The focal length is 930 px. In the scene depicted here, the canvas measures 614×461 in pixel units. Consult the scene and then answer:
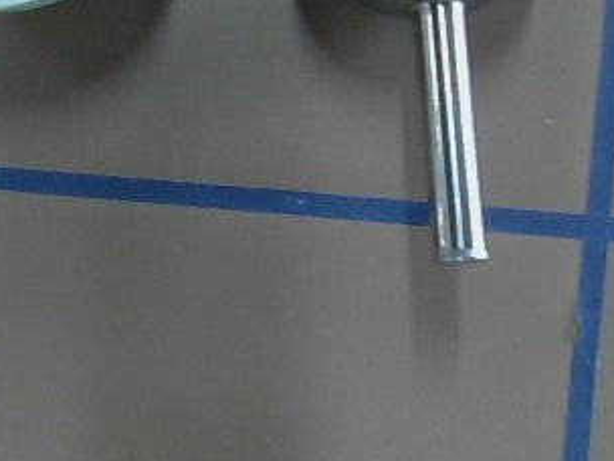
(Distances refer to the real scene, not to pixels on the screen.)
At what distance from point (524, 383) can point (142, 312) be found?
0.157 meters

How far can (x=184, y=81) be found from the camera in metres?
0.385

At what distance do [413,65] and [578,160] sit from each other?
3.00 inches

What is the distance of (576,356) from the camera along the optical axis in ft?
1.231

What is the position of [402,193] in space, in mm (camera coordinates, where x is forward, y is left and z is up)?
(380, -39, 15)

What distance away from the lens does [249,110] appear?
0.383 meters

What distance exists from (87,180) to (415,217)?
0.136m

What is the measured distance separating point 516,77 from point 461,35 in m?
0.053

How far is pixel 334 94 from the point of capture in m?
0.382

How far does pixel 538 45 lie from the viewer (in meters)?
0.379

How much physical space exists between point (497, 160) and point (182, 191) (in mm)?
129

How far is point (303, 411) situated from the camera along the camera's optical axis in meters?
0.379

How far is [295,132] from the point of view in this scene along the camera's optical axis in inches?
15.05

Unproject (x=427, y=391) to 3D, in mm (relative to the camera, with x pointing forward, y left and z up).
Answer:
(377, -48, -64)

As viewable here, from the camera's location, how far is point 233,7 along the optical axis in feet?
1.262

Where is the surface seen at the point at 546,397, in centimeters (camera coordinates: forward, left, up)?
(37.5, -9.5, -6.6)

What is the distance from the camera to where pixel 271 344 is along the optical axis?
0.381m

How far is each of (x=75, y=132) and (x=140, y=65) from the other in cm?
3.9
